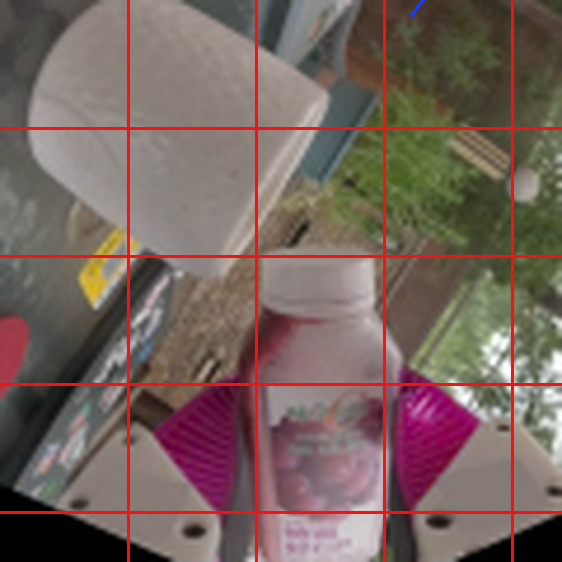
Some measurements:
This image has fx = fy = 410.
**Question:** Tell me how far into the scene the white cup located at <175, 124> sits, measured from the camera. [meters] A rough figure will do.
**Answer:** 0.12 m

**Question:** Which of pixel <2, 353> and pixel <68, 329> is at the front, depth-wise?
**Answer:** pixel <2, 353>

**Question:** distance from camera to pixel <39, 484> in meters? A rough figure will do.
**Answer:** 0.34 m

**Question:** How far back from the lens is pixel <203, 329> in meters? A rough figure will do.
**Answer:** 3.42 m

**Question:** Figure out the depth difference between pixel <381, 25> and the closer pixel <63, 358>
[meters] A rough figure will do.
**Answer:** 2.40 m

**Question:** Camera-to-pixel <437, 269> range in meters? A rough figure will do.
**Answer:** 2.86 m

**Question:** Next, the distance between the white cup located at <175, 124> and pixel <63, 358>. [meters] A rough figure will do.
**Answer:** 0.29 m

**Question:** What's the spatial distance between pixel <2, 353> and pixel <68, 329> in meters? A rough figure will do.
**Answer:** 0.09 m

